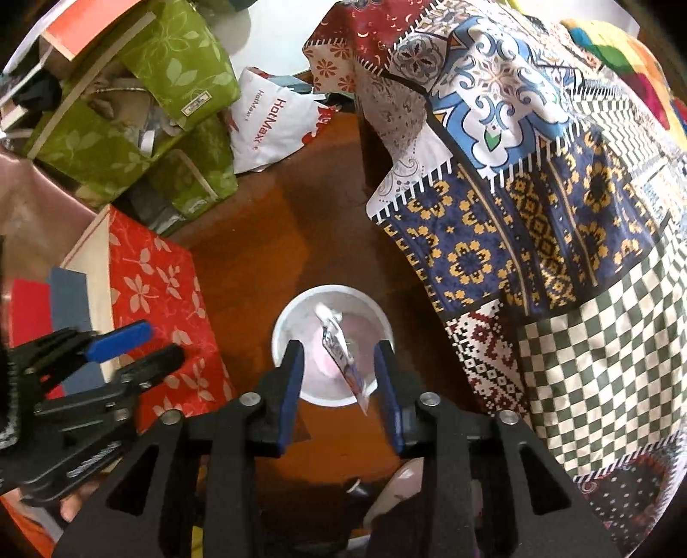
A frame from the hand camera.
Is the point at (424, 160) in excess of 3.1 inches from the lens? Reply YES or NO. YES
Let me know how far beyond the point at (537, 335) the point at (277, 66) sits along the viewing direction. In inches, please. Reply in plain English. Around 20.7 inches deeper.
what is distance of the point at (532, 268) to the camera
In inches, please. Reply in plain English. Approximately 7.0 inches.
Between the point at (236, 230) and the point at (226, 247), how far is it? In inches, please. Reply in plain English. Looks like 2.2 inches.
